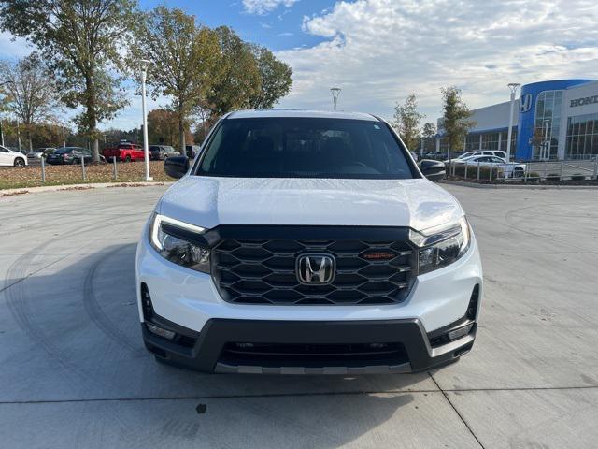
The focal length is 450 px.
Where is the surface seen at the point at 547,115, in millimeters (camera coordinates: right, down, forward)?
(29755, -13056, 54031)

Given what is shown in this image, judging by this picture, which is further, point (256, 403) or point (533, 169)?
point (533, 169)

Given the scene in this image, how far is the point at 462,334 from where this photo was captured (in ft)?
8.71

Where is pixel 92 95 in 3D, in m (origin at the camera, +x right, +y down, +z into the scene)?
(-12.28, -7.66, 26.86)

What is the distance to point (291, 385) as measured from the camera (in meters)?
3.05

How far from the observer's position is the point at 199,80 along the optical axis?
30562 mm

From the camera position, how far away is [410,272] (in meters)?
2.49

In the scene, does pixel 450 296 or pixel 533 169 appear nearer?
pixel 450 296

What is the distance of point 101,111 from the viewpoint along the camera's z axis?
2767 centimetres

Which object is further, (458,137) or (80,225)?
(458,137)

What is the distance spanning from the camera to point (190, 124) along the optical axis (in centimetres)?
3806

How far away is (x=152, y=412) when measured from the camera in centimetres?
272

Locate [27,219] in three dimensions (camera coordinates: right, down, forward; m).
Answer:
(-5.77, -0.11, 9.58)

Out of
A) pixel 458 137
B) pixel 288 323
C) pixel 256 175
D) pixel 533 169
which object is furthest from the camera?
pixel 458 137

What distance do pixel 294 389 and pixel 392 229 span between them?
51.9 inches

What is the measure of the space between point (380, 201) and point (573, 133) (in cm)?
5751

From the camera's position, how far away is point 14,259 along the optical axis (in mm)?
6125

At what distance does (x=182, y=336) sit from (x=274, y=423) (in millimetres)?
757

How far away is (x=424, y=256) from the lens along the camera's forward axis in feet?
8.27

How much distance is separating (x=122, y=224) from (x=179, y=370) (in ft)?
20.6

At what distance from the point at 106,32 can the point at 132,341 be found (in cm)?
2736

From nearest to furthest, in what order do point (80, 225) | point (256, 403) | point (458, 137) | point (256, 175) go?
point (256, 403) → point (256, 175) → point (80, 225) → point (458, 137)

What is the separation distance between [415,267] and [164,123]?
70.6 m
